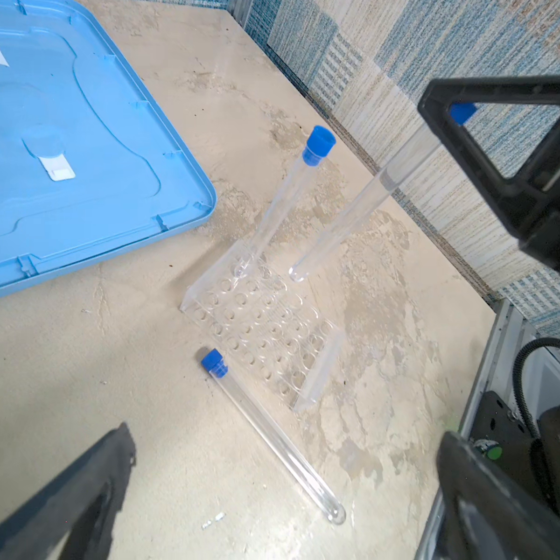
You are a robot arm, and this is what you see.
Suppose each object is pasted where the other one was. Is the test tube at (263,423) now to the left or right of the blue lid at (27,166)? left
To separate the test tube from the blue lid by inserting the gripper between them, on which side of the blue lid does it enter in the image, right or left? right
With pixel rows counted downward from the top edge, which has the smaller row number, the test tube or the blue lid? the blue lid
